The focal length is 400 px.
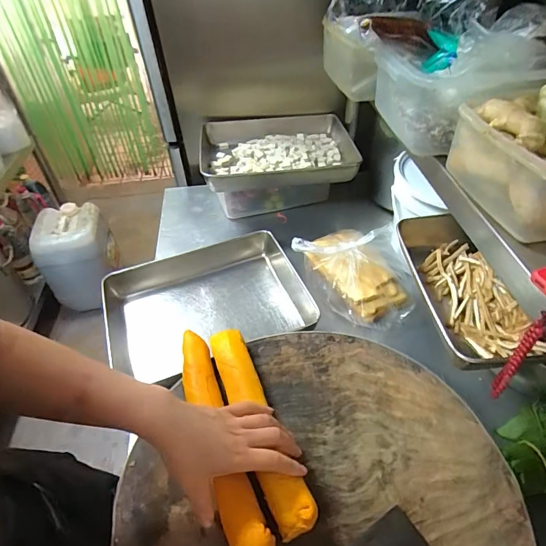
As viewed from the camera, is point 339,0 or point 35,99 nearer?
point 339,0

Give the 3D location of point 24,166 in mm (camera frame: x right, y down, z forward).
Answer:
(-1070, -457, 1707)

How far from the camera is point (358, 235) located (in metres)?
0.734

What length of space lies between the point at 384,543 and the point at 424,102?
0.549m

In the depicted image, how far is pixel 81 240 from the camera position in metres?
1.429

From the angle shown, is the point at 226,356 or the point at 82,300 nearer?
the point at 226,356

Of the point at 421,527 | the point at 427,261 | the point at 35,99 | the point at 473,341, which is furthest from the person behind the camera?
the point at 35,99

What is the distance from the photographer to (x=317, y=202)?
97.1cm

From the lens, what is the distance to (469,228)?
2.387ft

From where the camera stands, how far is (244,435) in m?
0.442

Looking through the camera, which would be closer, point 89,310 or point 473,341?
point 473,341

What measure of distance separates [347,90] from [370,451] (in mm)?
622

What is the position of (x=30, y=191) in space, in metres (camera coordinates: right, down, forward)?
(-0.991, -0.332, 1.619)

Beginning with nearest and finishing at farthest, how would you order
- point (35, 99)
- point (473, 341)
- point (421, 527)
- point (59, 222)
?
point (421, 527)
point (473, 341)
point (59, 222)
point (35, 99)

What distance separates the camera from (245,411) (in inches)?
18.51

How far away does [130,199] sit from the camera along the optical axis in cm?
214.0

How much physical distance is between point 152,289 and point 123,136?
2.011 m

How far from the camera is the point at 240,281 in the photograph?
809mm

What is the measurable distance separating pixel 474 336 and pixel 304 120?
67.5 centimetres

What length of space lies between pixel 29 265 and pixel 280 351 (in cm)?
130.5

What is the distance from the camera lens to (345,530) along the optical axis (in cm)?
43.8

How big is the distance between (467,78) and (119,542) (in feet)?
2.263

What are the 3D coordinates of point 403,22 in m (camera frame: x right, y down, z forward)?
(0.204, -0.390, 0.618)
